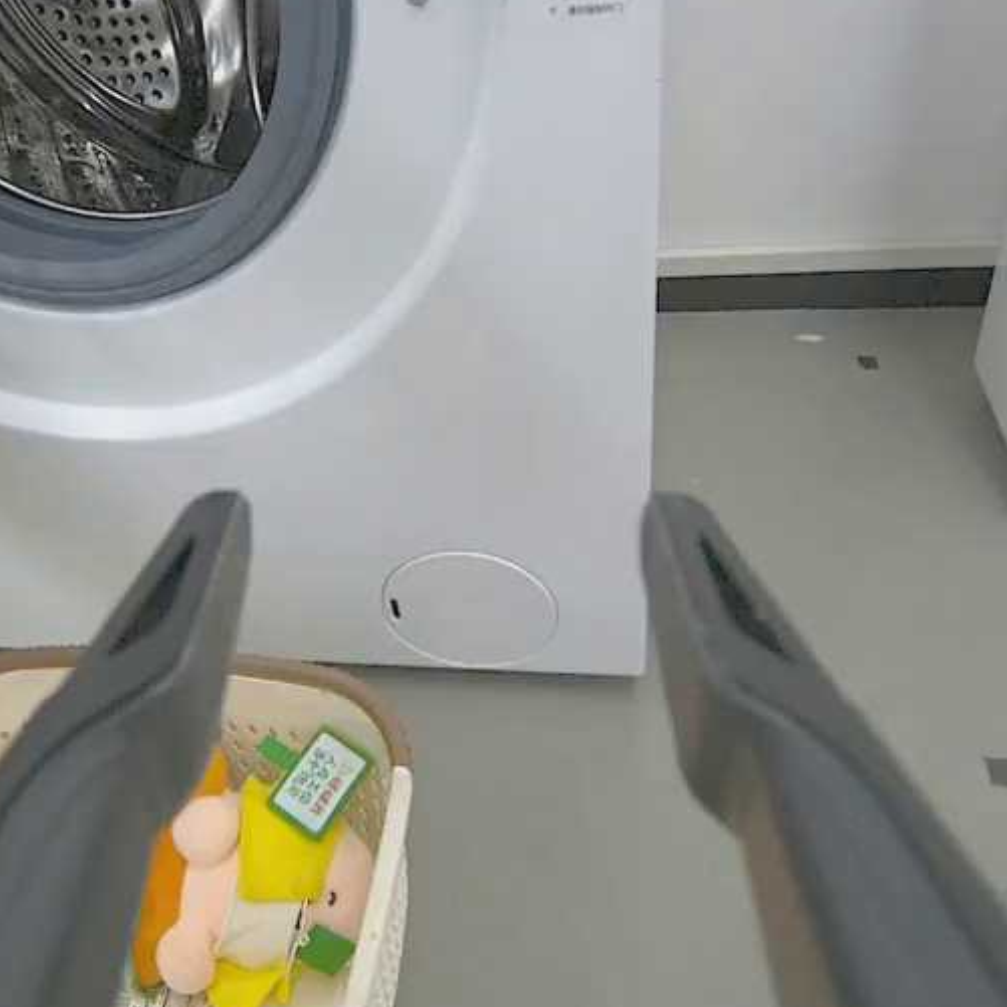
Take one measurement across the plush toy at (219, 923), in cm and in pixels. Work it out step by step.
Actual span ≈ 10.7 cm
Opposite edges: (162, 980), (309, 834)
Span in pixels = sqrt((309 - 162)^2 + (980 - 834)^2) = 207 px
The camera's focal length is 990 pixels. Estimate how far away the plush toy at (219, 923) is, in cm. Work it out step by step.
Distance = focal length * actual span / span in pixels = 990 * 10.7 / 207 = 51.2 cm
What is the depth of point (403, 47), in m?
0.438
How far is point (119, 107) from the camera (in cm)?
87.4
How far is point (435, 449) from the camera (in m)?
0.558
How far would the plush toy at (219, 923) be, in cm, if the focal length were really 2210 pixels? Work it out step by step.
Distance = focal length * actual span / span in pixels = 2210 * 10.7 / 207 = 114.2 cm
